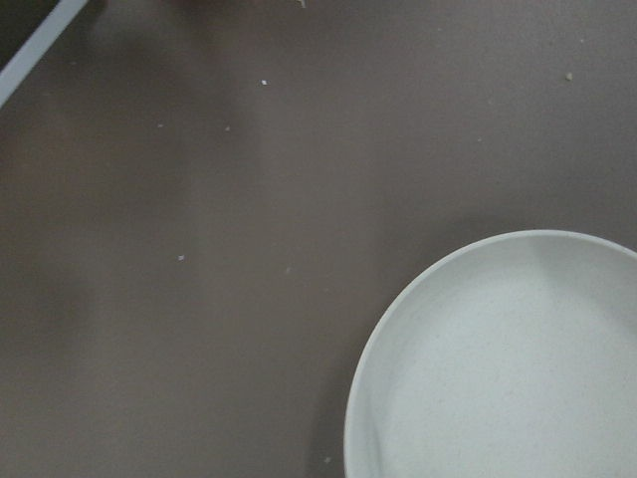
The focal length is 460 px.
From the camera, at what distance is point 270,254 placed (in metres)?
0.255

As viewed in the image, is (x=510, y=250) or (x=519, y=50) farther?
(x=519, y=50)

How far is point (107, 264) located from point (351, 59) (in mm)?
180

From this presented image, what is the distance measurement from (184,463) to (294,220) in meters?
0.140

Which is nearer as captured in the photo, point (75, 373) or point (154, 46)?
point (75, 373)

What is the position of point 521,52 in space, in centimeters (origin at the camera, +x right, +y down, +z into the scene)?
(11.8, -11.1, 27.0)

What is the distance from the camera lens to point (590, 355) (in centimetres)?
24.8

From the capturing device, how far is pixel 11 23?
269 millimetres

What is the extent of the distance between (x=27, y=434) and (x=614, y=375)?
0.312 metres

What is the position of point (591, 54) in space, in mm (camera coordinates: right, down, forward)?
(160, -110, 270)

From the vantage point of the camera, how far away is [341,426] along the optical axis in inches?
9.61

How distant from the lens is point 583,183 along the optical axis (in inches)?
10.30

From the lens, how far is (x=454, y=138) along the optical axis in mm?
264

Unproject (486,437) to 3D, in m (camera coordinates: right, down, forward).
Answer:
(0.087, 0.102, 0.242)

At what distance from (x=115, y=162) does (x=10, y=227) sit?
6.7 centimetres

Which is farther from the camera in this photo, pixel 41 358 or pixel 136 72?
pixel 136 72

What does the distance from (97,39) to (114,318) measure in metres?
0.163

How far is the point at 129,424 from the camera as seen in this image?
242 millimetres

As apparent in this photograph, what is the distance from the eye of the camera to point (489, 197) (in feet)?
0.854

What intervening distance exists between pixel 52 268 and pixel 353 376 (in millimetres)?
174

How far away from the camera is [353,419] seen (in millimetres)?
224
